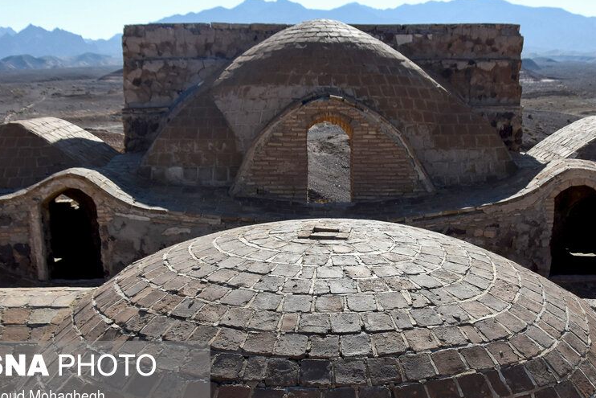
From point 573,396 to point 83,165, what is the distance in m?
10.7

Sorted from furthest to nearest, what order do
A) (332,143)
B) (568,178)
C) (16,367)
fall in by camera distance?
(332,143)
(568,178)
(16,367)

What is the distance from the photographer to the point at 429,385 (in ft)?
12.1

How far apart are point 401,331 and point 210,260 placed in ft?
5.74

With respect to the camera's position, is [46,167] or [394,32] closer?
[46,167]

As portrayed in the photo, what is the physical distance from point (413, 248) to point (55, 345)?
298cm

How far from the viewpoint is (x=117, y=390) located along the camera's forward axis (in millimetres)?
3942

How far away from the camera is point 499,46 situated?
14.3m

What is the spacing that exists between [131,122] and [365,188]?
6.59m

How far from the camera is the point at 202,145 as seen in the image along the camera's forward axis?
38.3 feet

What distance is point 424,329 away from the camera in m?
3.98

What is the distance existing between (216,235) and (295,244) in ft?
3.42

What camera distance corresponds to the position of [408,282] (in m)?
4.38

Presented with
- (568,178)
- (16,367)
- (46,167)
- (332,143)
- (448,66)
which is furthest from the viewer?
(332,143)

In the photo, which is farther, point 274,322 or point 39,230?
point 39,230

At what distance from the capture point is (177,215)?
10161mm

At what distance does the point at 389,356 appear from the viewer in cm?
379

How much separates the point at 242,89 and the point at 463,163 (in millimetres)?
4599

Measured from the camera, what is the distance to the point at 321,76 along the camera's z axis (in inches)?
450

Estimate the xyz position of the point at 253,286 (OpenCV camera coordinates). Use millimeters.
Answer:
(-329, 651, 4387)

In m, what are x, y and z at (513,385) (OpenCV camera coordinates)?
(1.42, 1.23, 3.78)

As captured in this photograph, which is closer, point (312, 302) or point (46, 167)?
point (312, 302)

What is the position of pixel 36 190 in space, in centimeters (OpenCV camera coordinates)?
(-461, -15, 1073)
